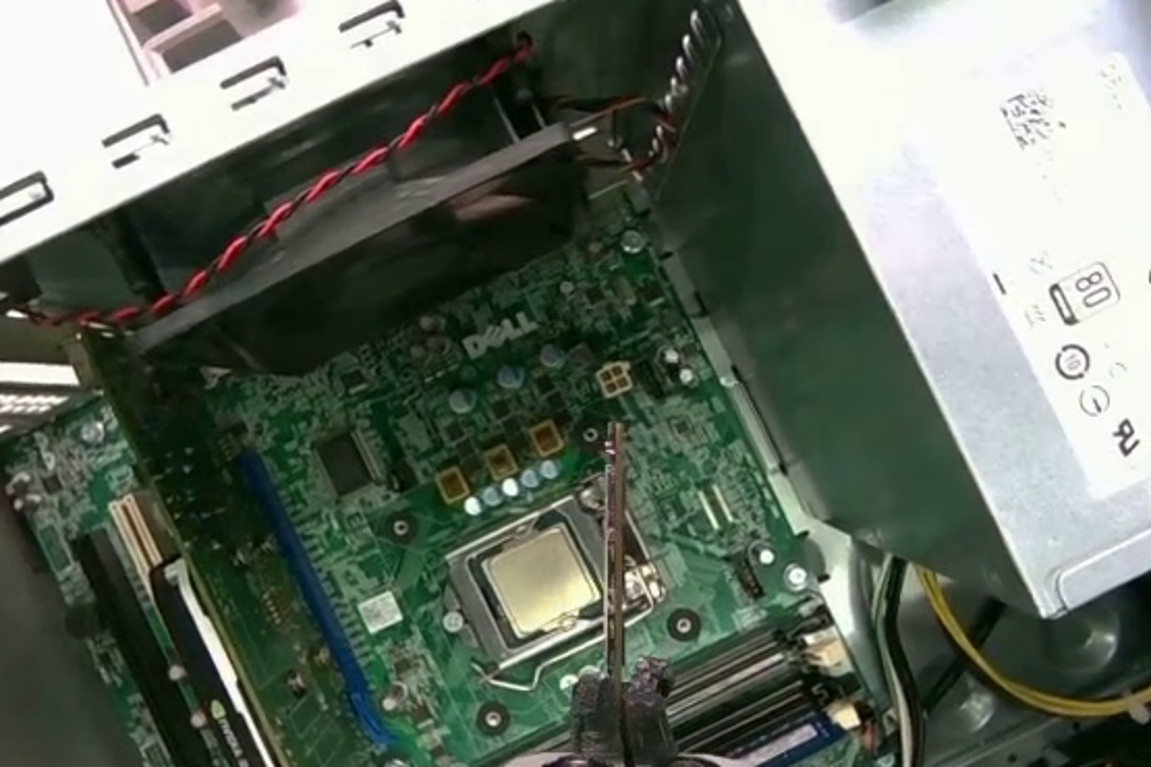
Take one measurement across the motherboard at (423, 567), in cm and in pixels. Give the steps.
Actual size ≈ 24.7 cm
Edges: (95, 660), (764, 471)
Apparent size = √((764 - 95)² + (660 - 471)²) = 695 px
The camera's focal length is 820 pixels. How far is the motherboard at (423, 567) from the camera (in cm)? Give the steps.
Depth = focal length · actual size / apparent size = 820 · 24.7 / 695 = 29.1 cm
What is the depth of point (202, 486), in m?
0.245
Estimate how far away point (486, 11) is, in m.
0.138
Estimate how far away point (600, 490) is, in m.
0.289
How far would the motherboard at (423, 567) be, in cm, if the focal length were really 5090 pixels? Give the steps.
Depth = focal length · actual size / apparent size = 5090 · 24.7 / 695 = 180.9 cm
